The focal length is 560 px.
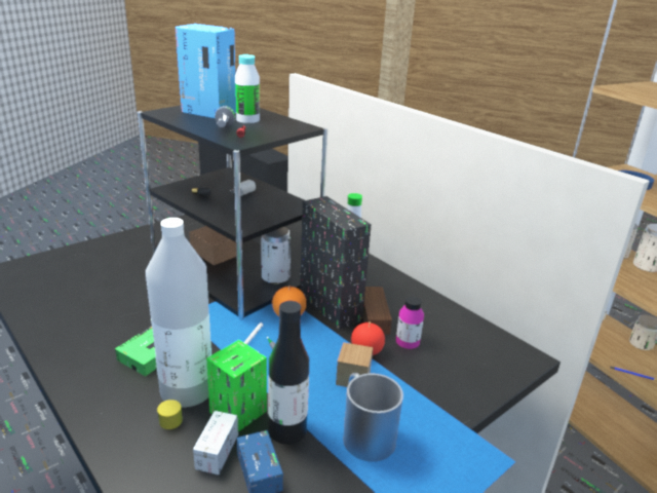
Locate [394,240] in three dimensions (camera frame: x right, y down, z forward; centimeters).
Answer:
(17.2, -1.5, 146.7)

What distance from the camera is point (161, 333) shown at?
33.48 inches

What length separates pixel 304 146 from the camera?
1.653 m

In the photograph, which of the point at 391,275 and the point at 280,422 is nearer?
the point at 280,422

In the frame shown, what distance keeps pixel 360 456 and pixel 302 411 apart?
10.9 centimetres

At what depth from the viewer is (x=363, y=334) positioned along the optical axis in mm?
1023

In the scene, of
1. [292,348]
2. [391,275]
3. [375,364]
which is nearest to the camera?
[292,348]

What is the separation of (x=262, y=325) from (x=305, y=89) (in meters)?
0.759

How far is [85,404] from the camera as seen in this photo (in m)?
0.910

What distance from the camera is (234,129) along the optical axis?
3.537 ft

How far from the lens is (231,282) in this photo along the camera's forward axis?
1230 millimetres

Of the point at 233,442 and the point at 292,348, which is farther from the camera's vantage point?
the point at 233,442

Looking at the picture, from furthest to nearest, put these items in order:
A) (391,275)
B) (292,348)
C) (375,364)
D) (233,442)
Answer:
1. (391,275)
2. (375,364)
3. (233,442)
4. (292,348)

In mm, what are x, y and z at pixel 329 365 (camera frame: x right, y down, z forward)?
(1, 215, 1022)

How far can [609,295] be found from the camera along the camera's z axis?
3.507 ft

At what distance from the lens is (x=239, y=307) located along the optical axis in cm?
111.5

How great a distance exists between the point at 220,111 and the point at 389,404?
24.41 inches

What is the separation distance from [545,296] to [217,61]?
81.0 centimetres

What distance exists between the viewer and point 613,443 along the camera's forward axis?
77.24 inches

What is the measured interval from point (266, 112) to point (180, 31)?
0.231 meters

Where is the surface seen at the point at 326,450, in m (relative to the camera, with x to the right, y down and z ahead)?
(-0.002, 0.308, 0.851)

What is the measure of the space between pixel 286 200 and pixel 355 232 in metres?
0.241
